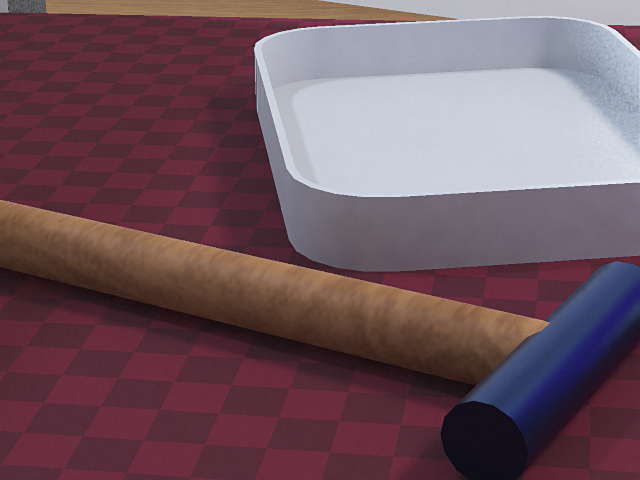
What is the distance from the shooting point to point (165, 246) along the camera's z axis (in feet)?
1.766

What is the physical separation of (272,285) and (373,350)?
0.138 ft

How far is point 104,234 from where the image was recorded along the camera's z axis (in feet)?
1.806

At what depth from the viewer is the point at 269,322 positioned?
51.5cm

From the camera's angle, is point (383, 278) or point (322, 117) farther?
point (322, 117)

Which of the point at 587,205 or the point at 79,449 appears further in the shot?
the point at 587,205

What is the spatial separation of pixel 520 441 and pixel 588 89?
0.378 meters

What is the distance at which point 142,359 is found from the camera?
20.23 inches

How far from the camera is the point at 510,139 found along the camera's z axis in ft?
2.307

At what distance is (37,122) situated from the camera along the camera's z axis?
2.462 feet

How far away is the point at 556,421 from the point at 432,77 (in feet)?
1.246

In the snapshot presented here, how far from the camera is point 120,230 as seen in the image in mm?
552

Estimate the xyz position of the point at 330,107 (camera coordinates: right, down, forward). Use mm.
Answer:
(5, -65, 753)

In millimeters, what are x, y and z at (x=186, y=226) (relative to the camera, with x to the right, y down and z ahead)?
(-54, -5, 622)

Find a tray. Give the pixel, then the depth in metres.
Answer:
(453, 137), 0.707 metres

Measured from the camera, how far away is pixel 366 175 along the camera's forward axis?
0.663 meters

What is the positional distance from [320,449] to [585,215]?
0.170m

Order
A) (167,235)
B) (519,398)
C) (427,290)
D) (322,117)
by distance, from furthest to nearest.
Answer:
(322,117)
(167,235)
(427,290)
(519,398)
